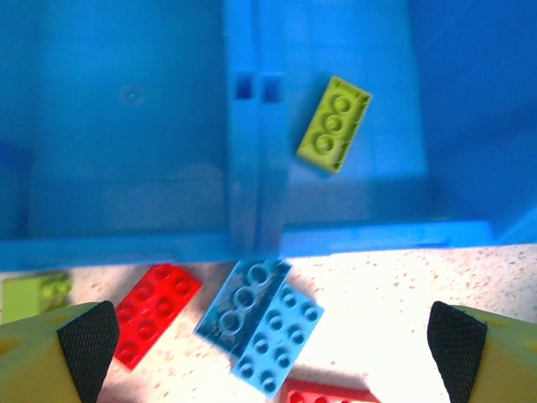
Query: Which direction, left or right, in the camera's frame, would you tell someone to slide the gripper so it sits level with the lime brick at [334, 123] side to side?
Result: right
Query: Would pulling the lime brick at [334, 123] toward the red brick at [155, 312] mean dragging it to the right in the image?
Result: no
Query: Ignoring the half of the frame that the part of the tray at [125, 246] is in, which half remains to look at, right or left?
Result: right
